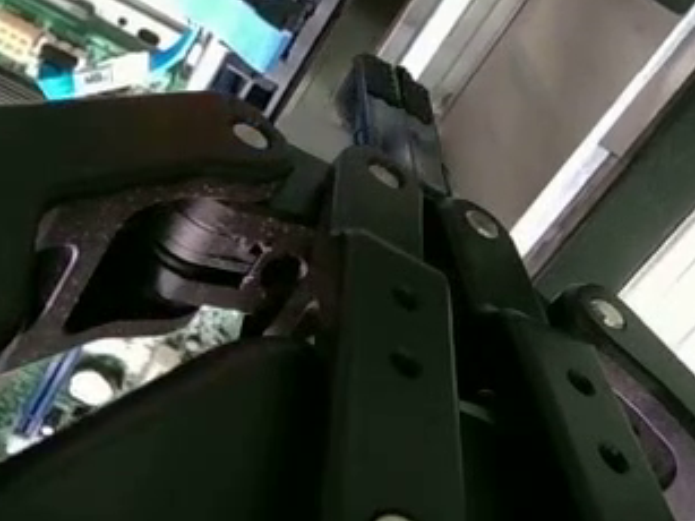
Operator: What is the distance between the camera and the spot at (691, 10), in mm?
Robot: I'd estimate 173 mm.
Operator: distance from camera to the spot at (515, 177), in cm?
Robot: The camera is 27.7 cm from the spot at (515, 177).
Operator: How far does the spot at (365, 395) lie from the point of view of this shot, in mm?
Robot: 83 mm.
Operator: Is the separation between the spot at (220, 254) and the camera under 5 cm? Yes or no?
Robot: no
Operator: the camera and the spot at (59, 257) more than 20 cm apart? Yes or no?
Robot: no
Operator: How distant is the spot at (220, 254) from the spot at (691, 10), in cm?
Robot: Just about 11.3 cm.
